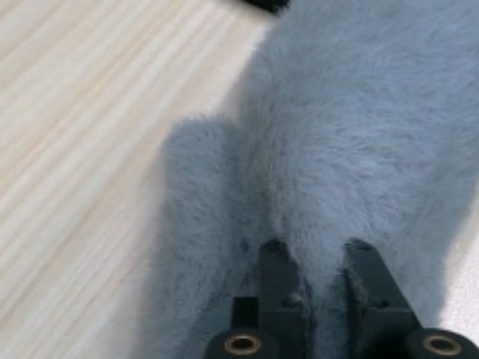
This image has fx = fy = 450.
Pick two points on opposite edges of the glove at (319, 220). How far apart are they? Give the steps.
Actual span: about 8.8 cm
Edge pixels: (166, 174), (442, 258)
Apparent span = sqrt((442 - 166)^2 + (258 - 174)^2) = 288 px
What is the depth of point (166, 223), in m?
0.134
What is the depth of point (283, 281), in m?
0.090
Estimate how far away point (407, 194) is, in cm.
12.5
